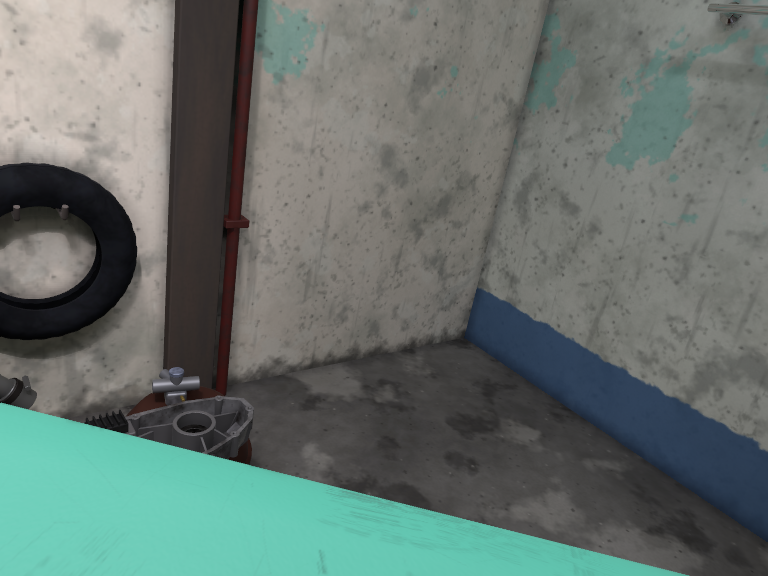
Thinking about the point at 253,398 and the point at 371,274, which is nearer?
the point at 253,398

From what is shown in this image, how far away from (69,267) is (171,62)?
0.456 meters

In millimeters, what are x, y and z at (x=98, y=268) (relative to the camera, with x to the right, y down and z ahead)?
(-580, -40, 1164)

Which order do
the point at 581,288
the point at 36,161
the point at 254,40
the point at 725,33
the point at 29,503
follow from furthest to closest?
the point at 581,288
the point at 725,33
the point at 254,40
the point at 36,161
the point at 29,503

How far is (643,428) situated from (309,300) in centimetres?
95.0

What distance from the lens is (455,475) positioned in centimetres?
132.7

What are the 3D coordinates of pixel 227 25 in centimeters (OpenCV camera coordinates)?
(-30.4, -50.9, 111.1)

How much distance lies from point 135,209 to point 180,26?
37.1 centimetres

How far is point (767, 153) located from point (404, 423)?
1032 millimetres

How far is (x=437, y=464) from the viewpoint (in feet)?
4.438

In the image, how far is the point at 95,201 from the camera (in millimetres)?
1056

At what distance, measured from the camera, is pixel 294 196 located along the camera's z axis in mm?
1391

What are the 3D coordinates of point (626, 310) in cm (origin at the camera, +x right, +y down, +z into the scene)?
(64.4, 6.0, 152.1)

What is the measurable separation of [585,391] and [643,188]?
1.928ft

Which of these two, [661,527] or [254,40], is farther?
[661,527]

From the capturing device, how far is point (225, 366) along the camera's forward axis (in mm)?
1419

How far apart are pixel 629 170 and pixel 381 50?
0.701 meters

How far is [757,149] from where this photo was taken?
124.3 cm

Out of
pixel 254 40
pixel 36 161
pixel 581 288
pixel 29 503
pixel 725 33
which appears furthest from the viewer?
pixel 581 288

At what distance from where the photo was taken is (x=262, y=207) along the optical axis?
135.3cm

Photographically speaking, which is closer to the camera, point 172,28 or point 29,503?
point 29,503

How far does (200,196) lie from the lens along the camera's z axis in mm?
1217

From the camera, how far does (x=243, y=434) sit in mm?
1057
